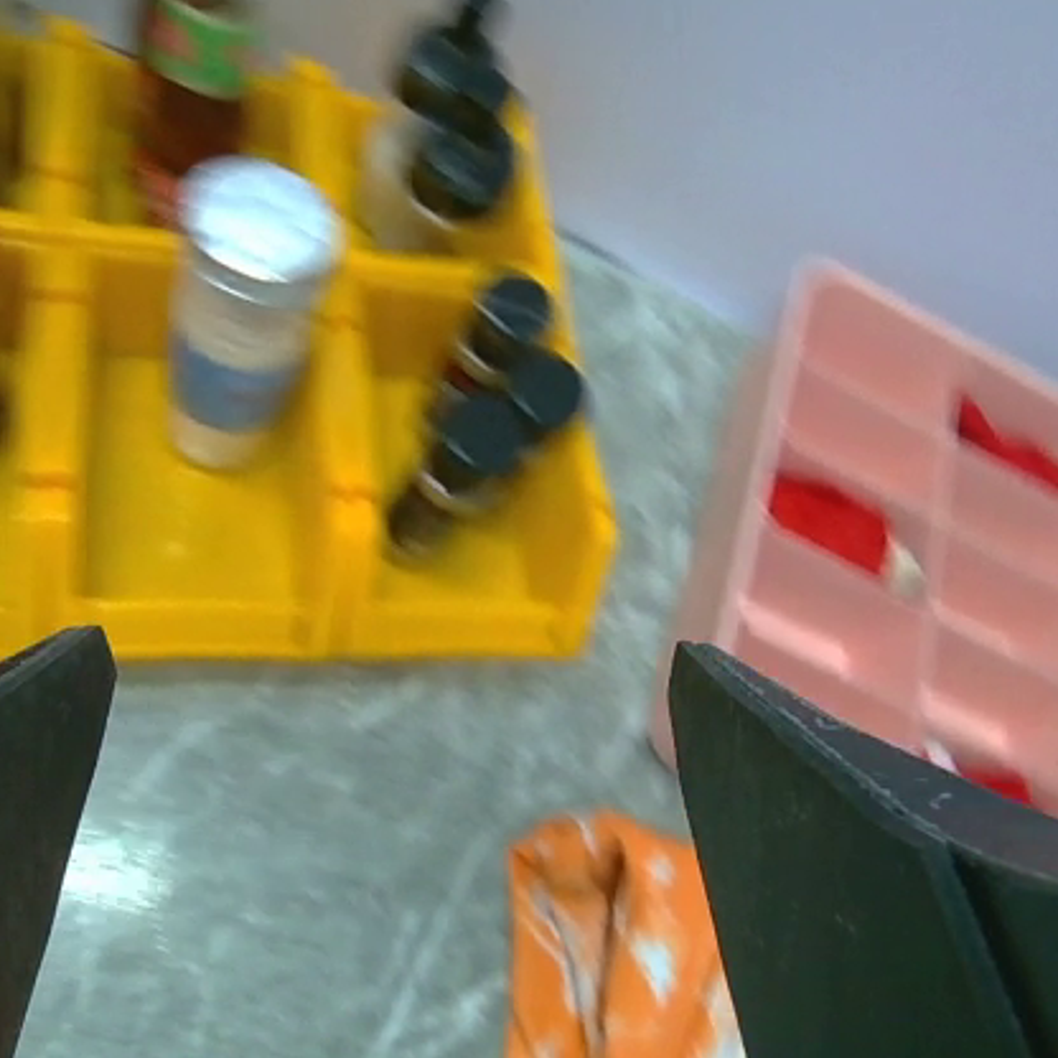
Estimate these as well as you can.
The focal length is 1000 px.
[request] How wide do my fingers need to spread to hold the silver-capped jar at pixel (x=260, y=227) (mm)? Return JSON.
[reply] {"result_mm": 55}
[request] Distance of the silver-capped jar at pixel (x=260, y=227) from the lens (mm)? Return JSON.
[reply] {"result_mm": 372}
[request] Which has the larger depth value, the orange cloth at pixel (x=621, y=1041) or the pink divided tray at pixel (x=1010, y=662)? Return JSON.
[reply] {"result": "pink divided tray"}
